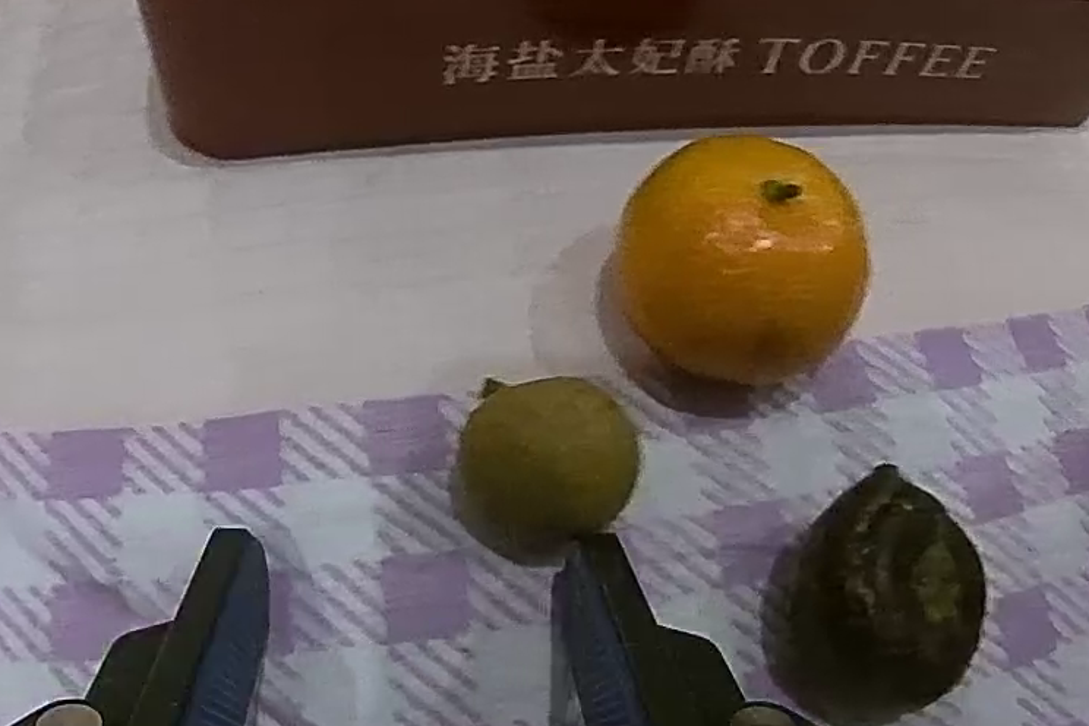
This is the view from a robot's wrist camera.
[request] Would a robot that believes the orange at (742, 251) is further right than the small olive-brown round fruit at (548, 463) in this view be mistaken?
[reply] No.
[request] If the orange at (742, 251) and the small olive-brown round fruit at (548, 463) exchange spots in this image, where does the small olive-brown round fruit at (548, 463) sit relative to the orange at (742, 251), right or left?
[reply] Right.
